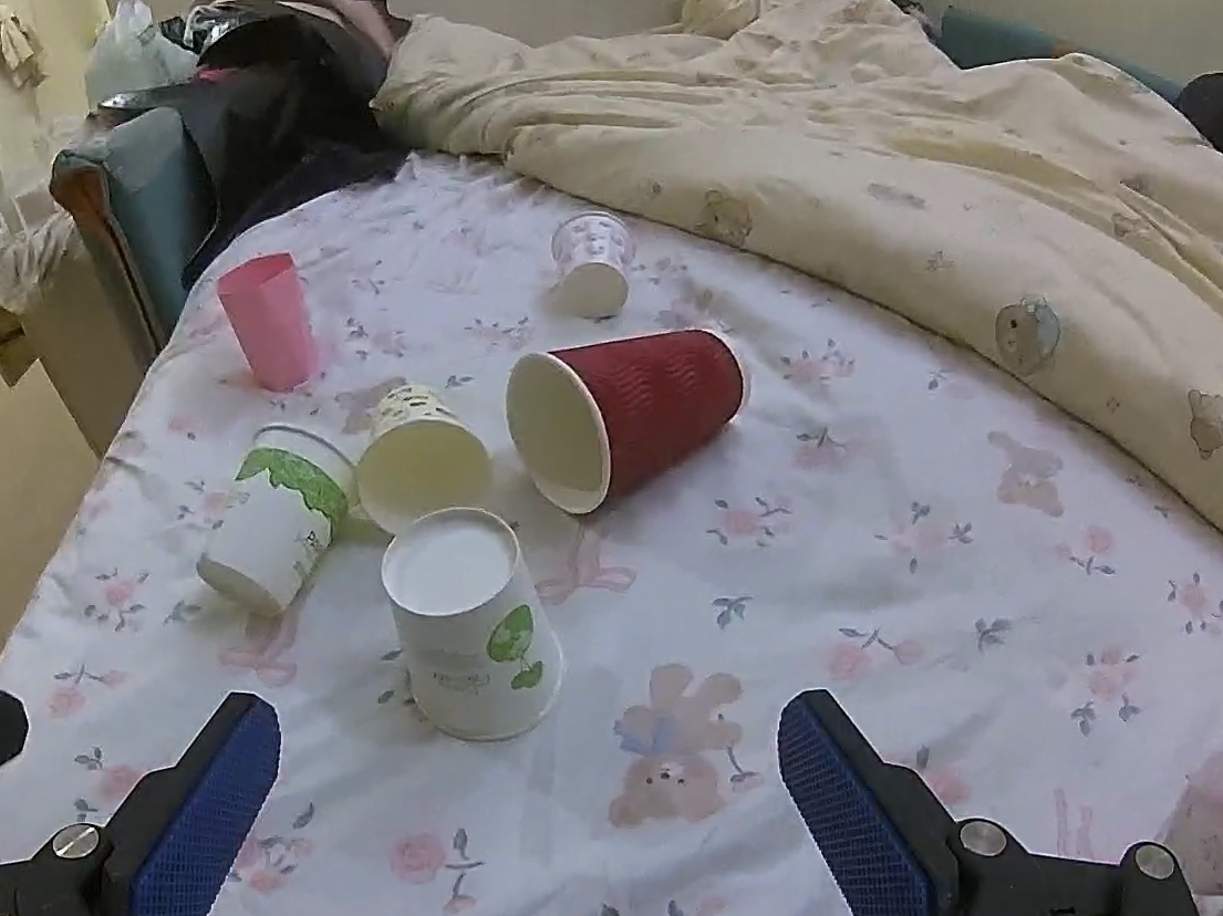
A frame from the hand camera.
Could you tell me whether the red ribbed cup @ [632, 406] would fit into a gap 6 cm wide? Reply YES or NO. NO
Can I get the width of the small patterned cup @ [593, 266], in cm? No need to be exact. 6 cm
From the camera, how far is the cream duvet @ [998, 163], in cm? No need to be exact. 51 cm
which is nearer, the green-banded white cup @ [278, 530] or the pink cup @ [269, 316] The green-banded white cup
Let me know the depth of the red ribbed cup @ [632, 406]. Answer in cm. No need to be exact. 33 cm
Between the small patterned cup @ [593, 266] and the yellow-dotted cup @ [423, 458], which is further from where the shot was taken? The small patterned cup
